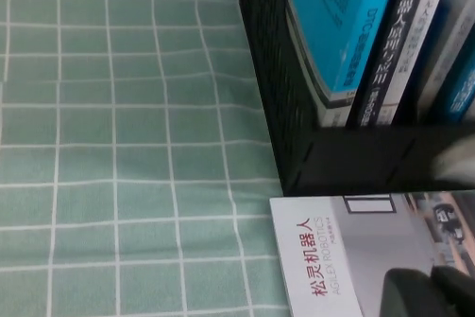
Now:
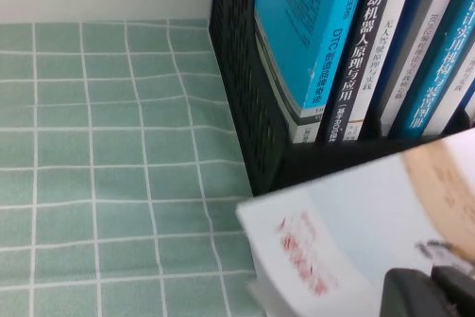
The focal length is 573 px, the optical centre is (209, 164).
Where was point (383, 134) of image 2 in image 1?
[420, 119]
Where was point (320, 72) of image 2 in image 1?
[352, 54]
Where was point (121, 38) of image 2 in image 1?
[147, 11]
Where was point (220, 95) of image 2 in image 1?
[248, 71]
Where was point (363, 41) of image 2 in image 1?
[400, 21]
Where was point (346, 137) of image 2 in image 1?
[379, 121]
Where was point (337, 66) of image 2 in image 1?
[371, 48]
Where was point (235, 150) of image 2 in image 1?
[262, 130]
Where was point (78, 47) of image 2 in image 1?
[104, 20]
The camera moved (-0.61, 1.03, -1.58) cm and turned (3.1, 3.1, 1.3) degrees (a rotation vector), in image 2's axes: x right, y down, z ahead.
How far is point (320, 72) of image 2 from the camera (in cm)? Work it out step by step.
In image 1: (352, 54)
Lens distortion: small
Corrected for the turn = (352, 54) rotated by (-3.1, -3.1, -1.3) degrees = (316, 84)
Parallax in y = 84 − 72 = 12 px
Pixels from centre = 84 − 164 = -80 px
Depth = (focal length × move down − pixels from centre × move ahead) ÷ parallax = (573 × 1.03 − (-80) × (-1.58)) ÷ 12 = (590.19 − 126.4) ÷ 12 = 463.79 ÷ 12 = 38.6 cm
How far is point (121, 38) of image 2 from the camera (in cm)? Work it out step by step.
In image 1: (147, 11)
Lens distortion: small
Corrected for the turn = (147, 11) rotated by (-3.1, -3.1, -1.3) degrees = (113, 45)
Parallax in x = 113 − 121 = -8 px, too small to triangulate
Depth ≈ 64.8 cm
